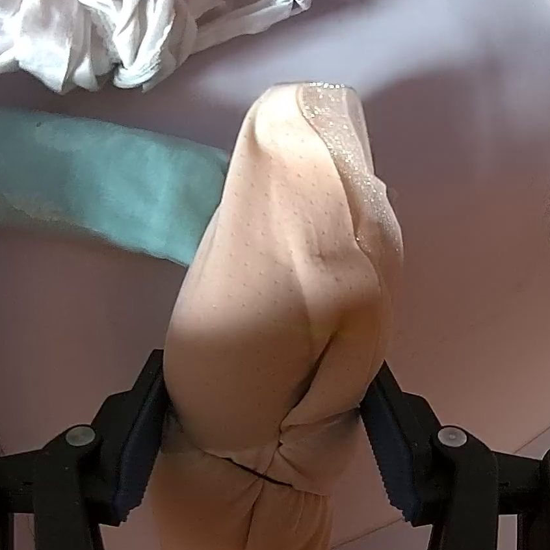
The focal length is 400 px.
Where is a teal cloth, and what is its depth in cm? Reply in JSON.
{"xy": [138, 190], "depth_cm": 13.8}
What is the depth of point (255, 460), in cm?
9.0
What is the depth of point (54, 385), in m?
0.142
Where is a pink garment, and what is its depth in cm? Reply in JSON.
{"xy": [279, 326], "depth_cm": 8.5}
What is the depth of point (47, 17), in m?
0.096
